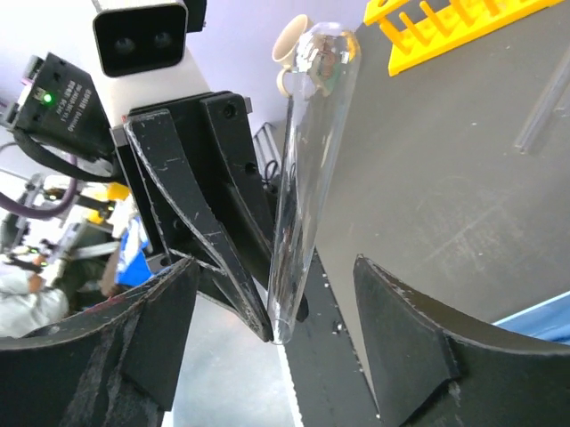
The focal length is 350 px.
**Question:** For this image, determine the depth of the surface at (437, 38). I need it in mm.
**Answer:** Looking through the camera, the surface at (437, 38) is about 511 mm away.

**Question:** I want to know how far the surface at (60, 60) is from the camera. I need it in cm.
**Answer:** The distance from the camera to the surface at (60, 60) is 21.3 cm.

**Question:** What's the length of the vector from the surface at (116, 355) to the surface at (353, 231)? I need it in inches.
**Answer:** The straight-line distance between the surface at (116, 355) and the surface at (353, 231) is 18.6 in.

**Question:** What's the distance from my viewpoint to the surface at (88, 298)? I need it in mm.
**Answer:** Along the camera's viewing axis, the surface at (88, 298) is 2981 mm out.

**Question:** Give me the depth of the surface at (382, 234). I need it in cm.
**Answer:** Measured from the camera, the surface at (382, 234) is 48.0 cm away.

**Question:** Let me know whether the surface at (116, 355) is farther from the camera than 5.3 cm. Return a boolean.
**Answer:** true

